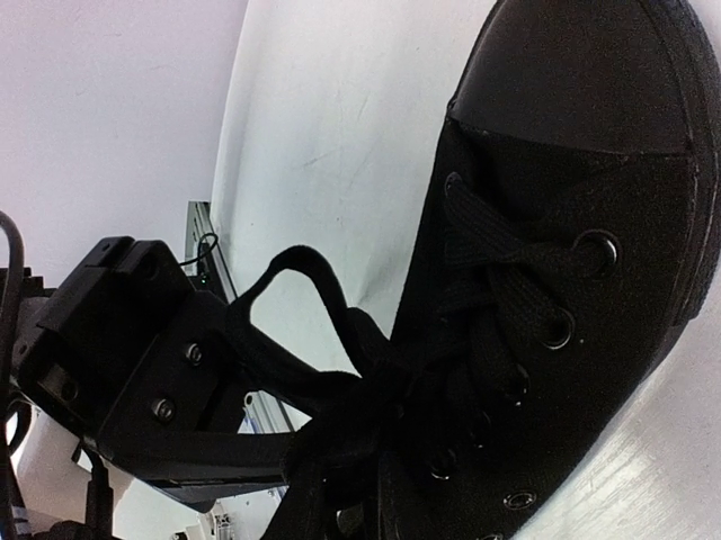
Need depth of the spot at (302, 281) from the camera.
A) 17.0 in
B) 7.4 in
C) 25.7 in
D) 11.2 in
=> D) 11.2 in
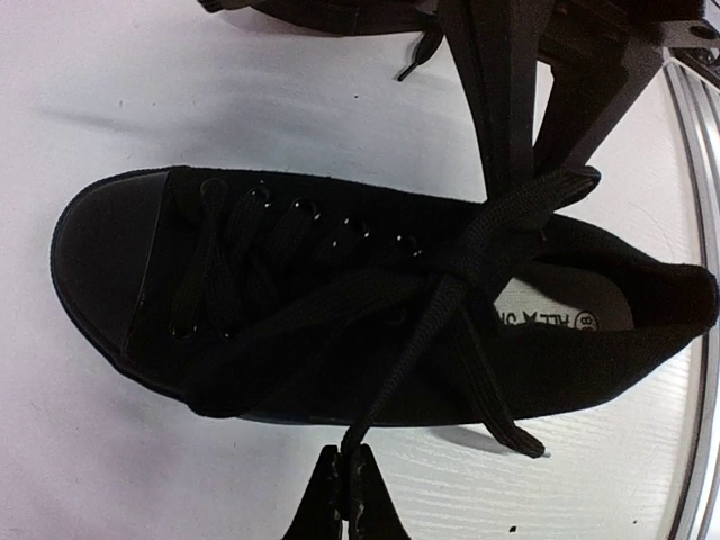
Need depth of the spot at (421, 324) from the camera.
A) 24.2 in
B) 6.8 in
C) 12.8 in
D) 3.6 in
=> D) 3.6 in
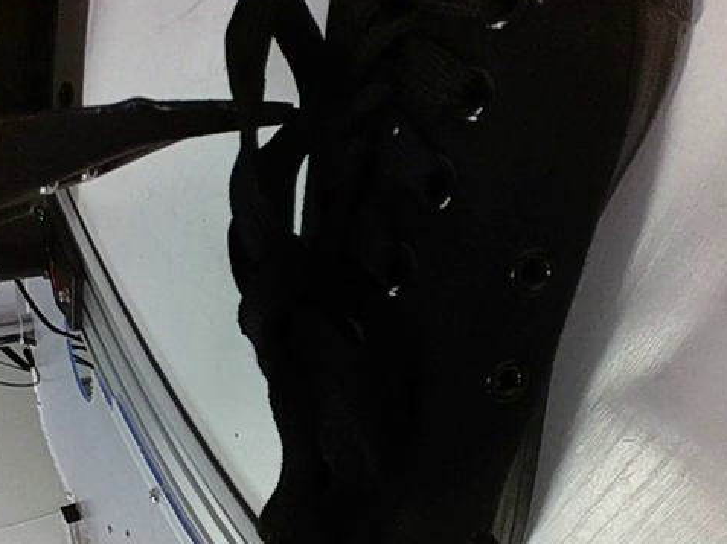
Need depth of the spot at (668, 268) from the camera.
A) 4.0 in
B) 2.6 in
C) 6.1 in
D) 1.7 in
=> A) 4.0 in
